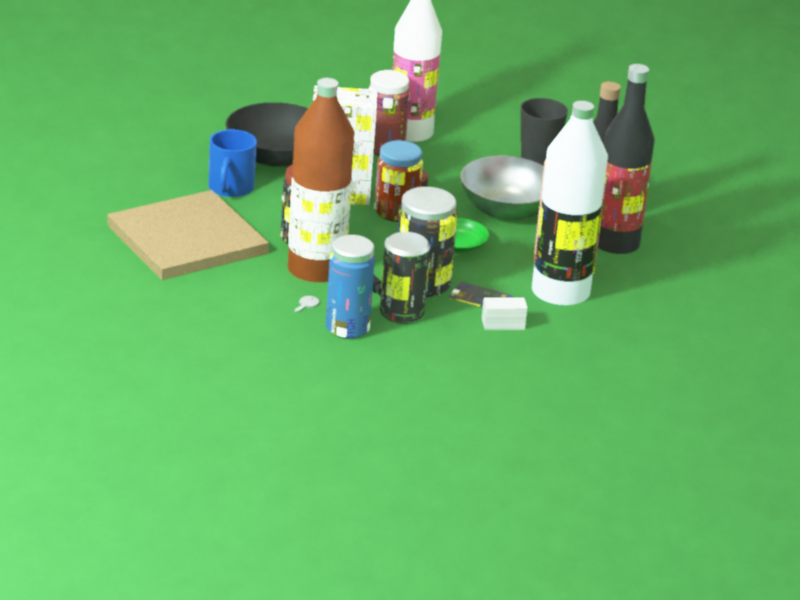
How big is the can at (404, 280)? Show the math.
True size ≈ 13.3 cm
Edge pixels: (401, 323), (408, 232)
Size in the image = sqrt((408 - 401)^2 + (323 - 232)^2) = 91 px
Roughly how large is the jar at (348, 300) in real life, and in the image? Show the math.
True size ≈ 15.0 cm
Edge pixels: (346, 338), (354, 235)
Size in the image = sqrt((354 - 346)^2 + (338 - 235)^2) = 103 px
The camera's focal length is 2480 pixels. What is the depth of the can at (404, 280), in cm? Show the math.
Depth = focal length * true size / size in the image = 2480 * 13.3 / 91 = 362.5 cm
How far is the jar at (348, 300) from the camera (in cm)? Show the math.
Depth = focal length * true size / size in the image = 2480 * 15.0 / 103 = 361.2 cm
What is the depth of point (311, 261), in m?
3.698
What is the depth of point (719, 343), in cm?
364.8
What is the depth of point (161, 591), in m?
3.061
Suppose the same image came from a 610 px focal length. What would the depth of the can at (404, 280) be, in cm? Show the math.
Depth = focal length * true size / size in the image = 610 * 13.3 / 91 = 89.2 cm
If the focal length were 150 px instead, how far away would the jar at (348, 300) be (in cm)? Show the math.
Depth = focal length * true size / size in the image = 150 * 15.0 / 103 = 21.8 cm
